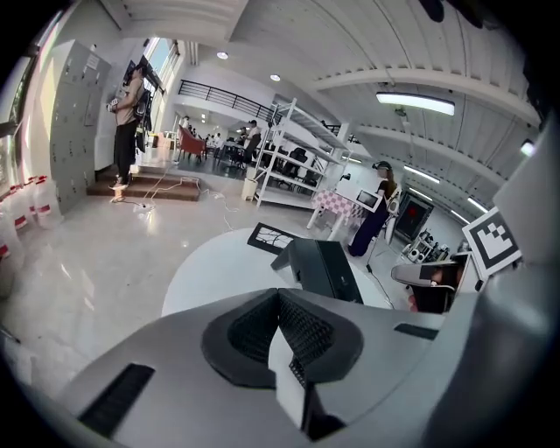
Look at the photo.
Can you tell me which is farther away, the surface at [328, 173] or the surface at [167, 263]?

the surface at [328, 173]

Can you tell me which is farther away, the surface at [209, 184] or the surface at [328, 214]?

the surface at [328, 214]

Can you tell me which is farther away, the surface at [266, 280] or the surface at [196, 270]?

the surface at [266, 280]

Does the gap between the lens and the surface at [389, 285] exceed 2 ft? Return a boolean.

true

Compute the norm of the vector from the surface at [266, 280] to the surface at [328, 173]. Report lengths in feet.

12.2 ft

